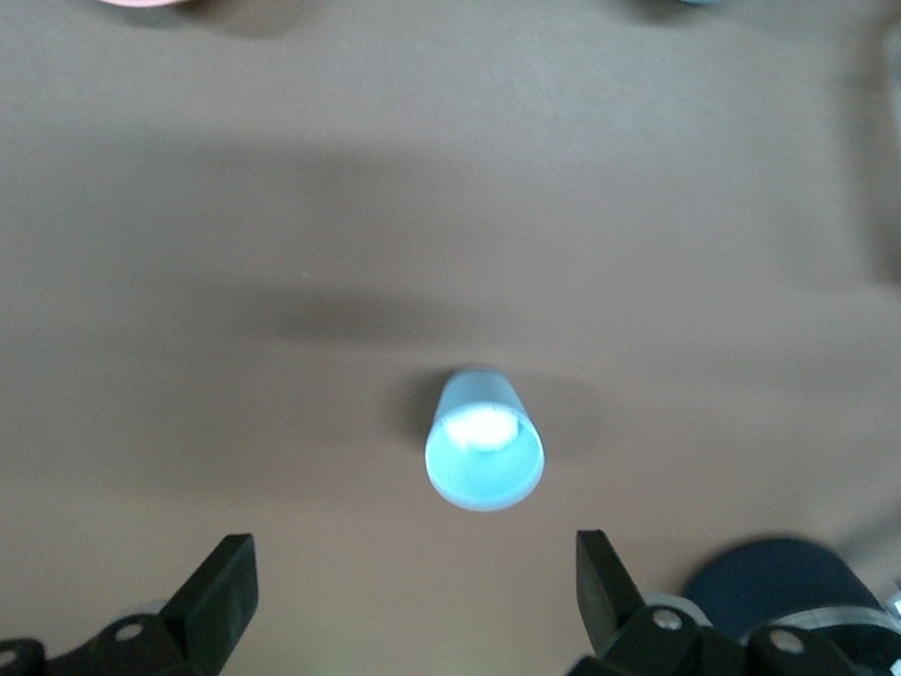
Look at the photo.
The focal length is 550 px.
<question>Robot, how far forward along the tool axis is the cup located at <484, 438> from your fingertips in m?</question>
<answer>About 0.237 meters</answer>
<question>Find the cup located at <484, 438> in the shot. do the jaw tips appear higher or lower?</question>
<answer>Lower</answer>
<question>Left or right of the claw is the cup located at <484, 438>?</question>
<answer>Right</answer>
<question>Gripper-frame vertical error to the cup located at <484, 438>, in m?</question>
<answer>Down 0.041 meters</answer>
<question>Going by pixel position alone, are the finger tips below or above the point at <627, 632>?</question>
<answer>Above</answer>
